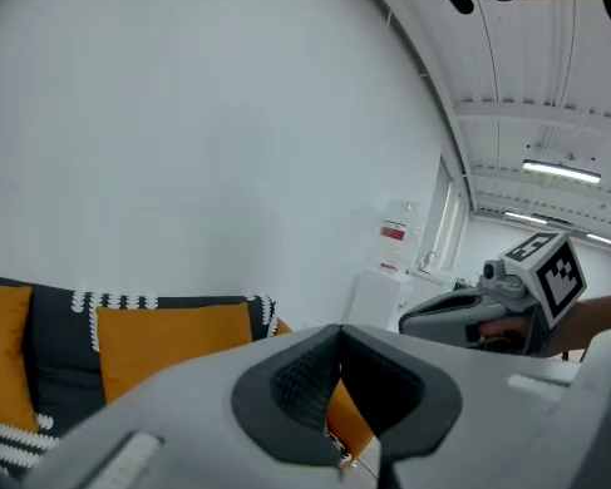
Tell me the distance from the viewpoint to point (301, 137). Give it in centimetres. 80.3
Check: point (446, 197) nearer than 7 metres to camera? Yes
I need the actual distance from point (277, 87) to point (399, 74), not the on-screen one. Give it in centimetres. 120.2
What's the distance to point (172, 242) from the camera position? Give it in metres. 0.625
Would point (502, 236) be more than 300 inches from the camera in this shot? No
